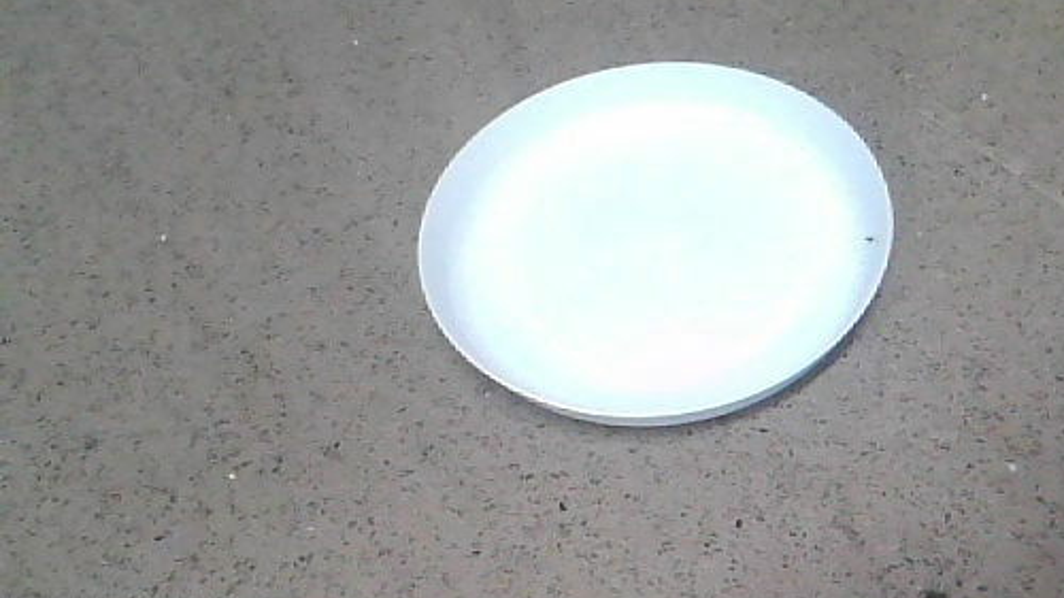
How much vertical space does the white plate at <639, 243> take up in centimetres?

roughly 1.7 centimeters

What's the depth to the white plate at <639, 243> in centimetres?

roughly 41.9 centimeters

